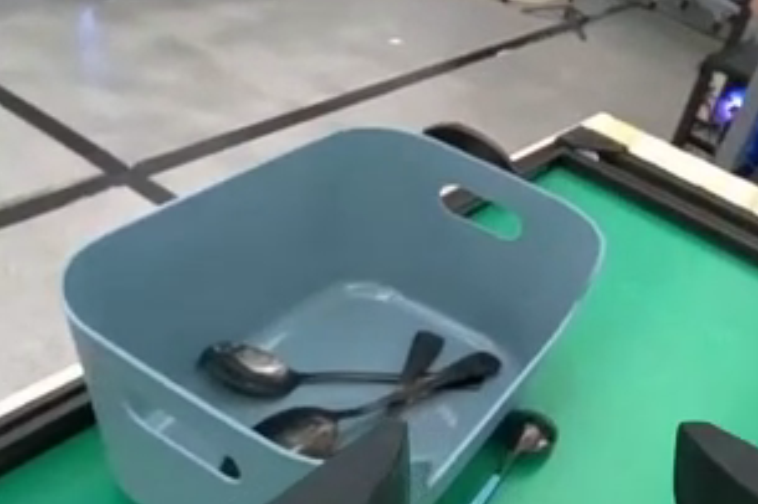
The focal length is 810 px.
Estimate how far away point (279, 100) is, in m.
2.613
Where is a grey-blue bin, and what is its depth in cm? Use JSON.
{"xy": [316, 259], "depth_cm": 52.7}
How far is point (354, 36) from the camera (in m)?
3.201
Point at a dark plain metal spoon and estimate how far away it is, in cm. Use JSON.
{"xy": [299, 425], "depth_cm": 43.0}
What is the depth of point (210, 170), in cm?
219.1
